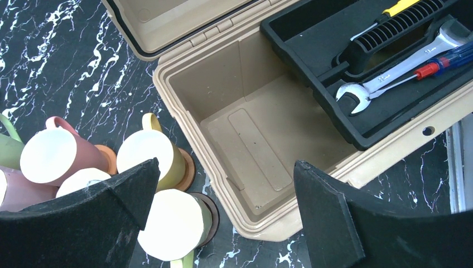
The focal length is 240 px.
Prompt: Distance from the end of the fingers to the orange-brown coaster at (107, 152), please.
Response: 37.7 centimeters

Prompt: Is the green cup sitting left or right of the fingertips?
Response: left

Prompt: Tell me the along-axis distance from the gripper's tips to the green cup.
Response: 16.8 centimeters

